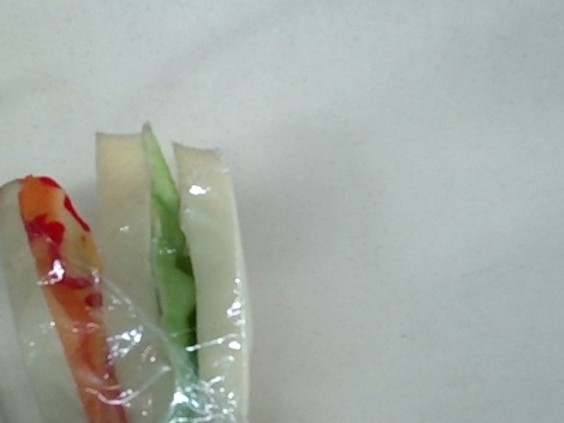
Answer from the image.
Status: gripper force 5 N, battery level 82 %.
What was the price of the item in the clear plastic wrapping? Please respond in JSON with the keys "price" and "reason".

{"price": null, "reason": "The price cannot be determined from the photo."}

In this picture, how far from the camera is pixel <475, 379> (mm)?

Roughly 215 mm

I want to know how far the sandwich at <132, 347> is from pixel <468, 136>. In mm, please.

Roughly 143 mm

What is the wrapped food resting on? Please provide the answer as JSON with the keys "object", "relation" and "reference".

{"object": "wrapped food", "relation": "on", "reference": "pale, plain surface"}

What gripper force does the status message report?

5 N

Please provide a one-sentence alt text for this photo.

Sandwiches with green and orange-red fillings, wrapped in clear plastic, lie at the lower left of a pale surface.

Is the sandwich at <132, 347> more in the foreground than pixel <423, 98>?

Yes

